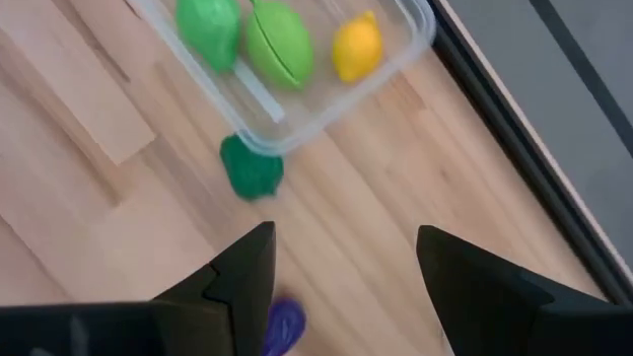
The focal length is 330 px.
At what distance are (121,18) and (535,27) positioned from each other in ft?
4.988

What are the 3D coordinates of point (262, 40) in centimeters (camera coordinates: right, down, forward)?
(-4.1, -10.4, 24.9)

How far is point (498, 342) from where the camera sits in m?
0.070

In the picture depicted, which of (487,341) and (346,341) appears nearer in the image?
(487,341)

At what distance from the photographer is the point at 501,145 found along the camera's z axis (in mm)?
328

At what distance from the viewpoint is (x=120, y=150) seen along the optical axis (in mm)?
275

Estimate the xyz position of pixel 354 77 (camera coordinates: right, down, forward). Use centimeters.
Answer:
(3.2, -8.5, 28.2)

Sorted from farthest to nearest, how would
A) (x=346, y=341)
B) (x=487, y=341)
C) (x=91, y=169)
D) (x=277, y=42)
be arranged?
(x=346, y=341)
(x=91, y=169)
(x=277, y=42)
(x=487, y=341)

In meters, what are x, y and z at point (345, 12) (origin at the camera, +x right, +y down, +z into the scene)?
(0.027, -0.153, 0.306)

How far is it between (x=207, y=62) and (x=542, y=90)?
4.703ft

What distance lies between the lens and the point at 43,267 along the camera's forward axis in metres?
0.265

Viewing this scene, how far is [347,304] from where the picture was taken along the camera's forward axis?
0.302 meters

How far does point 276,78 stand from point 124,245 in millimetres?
189

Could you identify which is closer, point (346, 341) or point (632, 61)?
point (346, 341)

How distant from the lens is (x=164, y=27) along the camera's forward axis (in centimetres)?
28.3

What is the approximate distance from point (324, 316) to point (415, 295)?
9.0cm

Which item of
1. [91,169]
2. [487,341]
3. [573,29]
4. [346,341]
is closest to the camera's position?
[487,341]

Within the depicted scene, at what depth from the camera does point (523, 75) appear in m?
1.288

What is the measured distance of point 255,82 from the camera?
29.2 centimetres

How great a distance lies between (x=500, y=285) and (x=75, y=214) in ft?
1.022

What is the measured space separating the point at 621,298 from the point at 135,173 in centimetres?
49.1

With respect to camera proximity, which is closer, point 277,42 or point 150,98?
point 277,42

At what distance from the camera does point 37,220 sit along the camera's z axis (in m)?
0.265
